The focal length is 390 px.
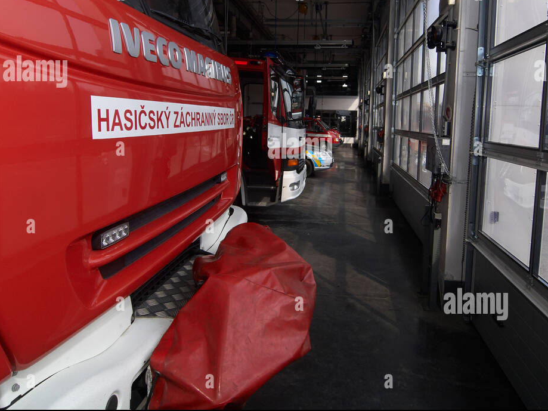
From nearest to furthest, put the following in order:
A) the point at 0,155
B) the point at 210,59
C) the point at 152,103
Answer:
the point at 0,155, the point at 152,103, the point at 210,59

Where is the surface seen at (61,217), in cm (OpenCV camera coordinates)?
(-54, 3, 105)

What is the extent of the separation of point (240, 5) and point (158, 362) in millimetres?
11191

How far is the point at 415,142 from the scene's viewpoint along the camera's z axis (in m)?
5.98

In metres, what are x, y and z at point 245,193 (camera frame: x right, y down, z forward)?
(-0.43, -0.20, 6.15)

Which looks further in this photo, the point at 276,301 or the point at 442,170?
the point at 442,170

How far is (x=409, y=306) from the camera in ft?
11.3

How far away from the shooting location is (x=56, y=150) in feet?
3.28

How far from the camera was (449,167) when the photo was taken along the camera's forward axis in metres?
3.25

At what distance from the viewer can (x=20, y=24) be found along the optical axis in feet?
2.92

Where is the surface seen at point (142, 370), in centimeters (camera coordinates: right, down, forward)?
(-44, 55, 139)

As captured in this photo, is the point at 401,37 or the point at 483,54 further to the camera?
the point at 401,37

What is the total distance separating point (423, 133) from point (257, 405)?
4.17 m

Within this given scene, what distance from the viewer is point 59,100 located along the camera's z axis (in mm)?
993

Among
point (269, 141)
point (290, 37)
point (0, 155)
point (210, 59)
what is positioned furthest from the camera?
point (290, 37)

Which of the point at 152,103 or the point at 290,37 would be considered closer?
the point at 152,103

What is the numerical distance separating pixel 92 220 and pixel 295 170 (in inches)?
201

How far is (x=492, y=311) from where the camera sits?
2.71 meters

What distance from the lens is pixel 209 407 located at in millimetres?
1296

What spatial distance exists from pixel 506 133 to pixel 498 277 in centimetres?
101

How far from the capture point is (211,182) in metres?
2.22

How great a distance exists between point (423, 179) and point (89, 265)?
4.95m

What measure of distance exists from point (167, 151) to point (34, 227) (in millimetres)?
652
